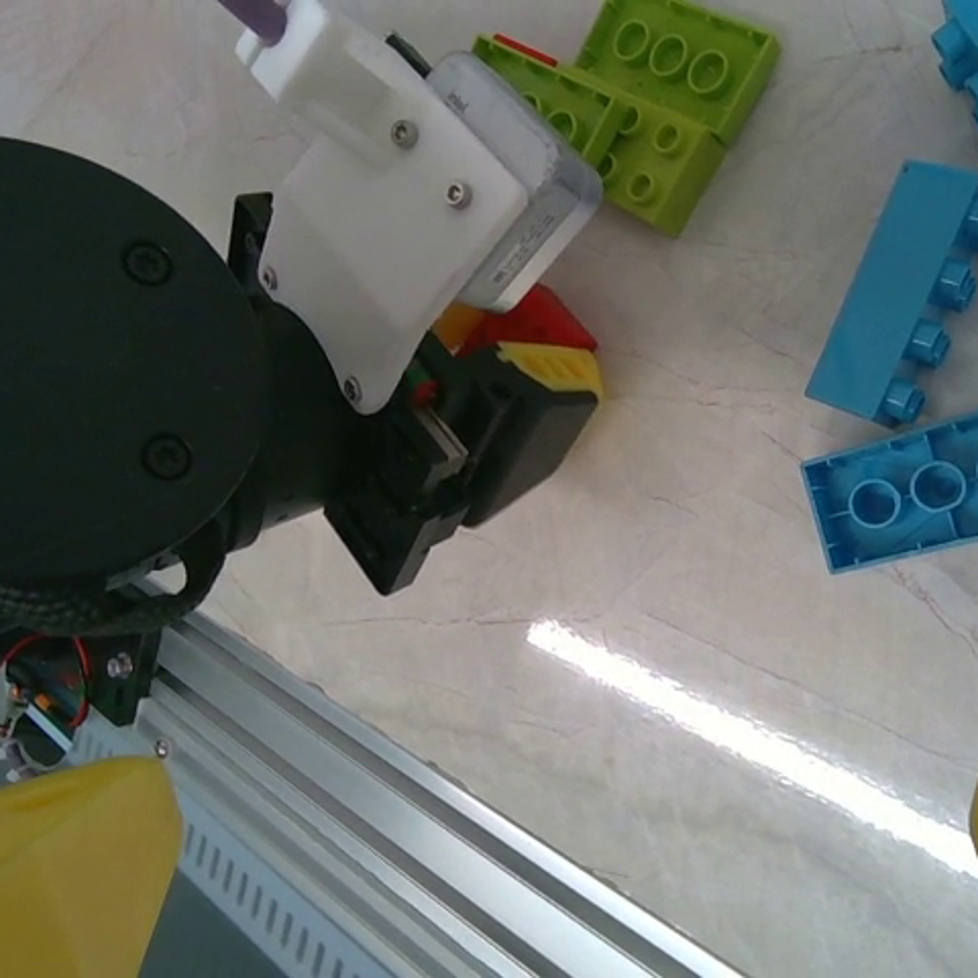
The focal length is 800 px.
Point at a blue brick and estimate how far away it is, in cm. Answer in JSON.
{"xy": [938, 223], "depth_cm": 19.4}
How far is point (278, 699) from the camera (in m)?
0.366
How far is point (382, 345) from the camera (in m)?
0.182
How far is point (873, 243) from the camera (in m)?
0.202
